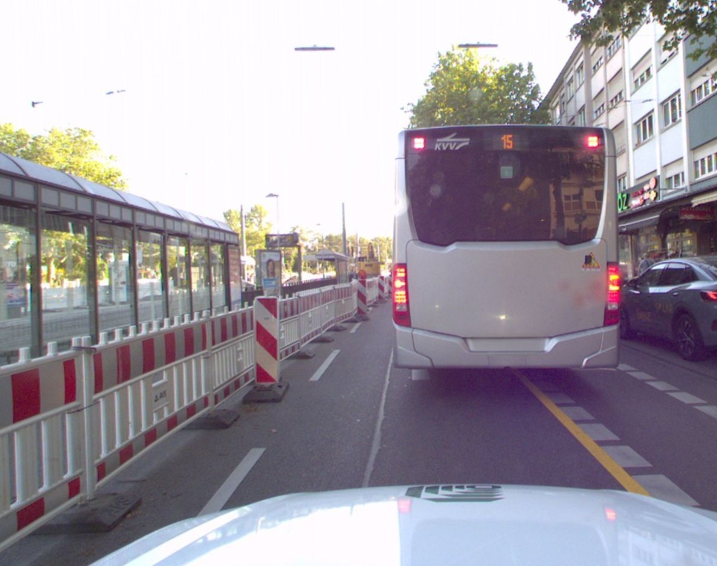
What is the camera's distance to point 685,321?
840 centimetres

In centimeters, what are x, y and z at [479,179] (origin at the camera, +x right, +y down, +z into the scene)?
(135, -111, 623)

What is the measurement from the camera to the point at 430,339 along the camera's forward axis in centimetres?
637

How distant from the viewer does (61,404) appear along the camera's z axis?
373cm

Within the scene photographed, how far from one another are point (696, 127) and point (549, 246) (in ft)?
60.9

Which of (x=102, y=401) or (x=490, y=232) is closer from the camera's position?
(x=102, y=401)

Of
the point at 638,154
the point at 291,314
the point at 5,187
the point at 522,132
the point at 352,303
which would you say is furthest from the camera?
the point at 638,154

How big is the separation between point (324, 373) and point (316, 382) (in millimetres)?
896

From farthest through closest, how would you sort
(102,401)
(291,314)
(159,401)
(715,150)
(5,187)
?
(715,150), (291,314), (5,187), (159,401), (102,401)

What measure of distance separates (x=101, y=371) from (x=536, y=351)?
4.13m

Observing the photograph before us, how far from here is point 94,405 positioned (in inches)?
158

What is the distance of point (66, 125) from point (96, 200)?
6571 millimetres

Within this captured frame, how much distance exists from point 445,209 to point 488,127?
1.00 meters

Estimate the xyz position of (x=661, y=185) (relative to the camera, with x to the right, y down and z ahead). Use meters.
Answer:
(13.65, -4.31, 24.42)

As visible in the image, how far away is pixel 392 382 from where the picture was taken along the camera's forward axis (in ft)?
25.3

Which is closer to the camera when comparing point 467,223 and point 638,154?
point 467,223

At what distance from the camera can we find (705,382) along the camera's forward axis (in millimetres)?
6986

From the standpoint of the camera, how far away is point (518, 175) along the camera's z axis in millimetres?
6125

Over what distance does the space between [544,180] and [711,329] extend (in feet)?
12.9

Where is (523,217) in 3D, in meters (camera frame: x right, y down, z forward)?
(1.82, -0.70, 6.14)

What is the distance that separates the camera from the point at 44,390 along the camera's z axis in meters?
3.60

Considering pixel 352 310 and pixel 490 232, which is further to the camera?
pixel 352 310

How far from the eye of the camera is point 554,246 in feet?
19.9
